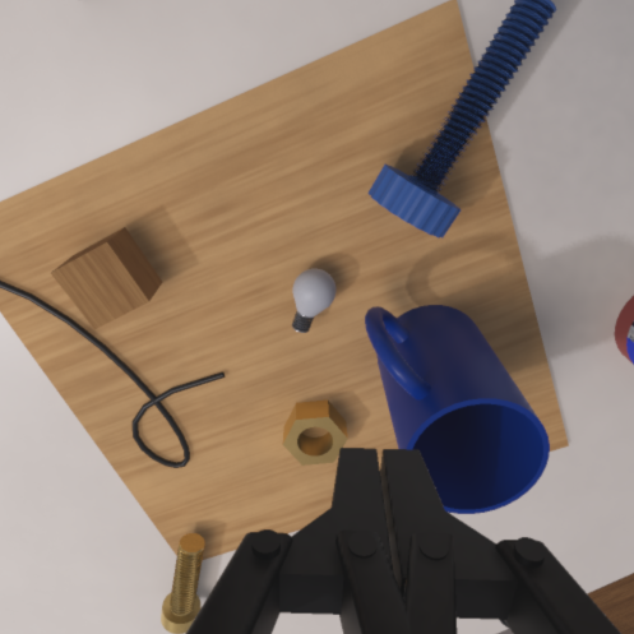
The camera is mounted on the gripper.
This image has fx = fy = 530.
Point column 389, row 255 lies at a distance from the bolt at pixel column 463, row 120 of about 9.0 centimetres.
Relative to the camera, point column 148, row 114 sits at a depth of 29.0 centimetres.
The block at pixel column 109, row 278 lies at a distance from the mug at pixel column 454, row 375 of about 19.4 centimetres.
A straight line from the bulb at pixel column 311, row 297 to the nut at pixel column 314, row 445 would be 12.1 centimetres long.
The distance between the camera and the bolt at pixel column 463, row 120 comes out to 26.4 centimetres.
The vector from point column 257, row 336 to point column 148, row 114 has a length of 14.7 centimetres.
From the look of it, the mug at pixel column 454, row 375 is 26.1 centimetres from the camera.
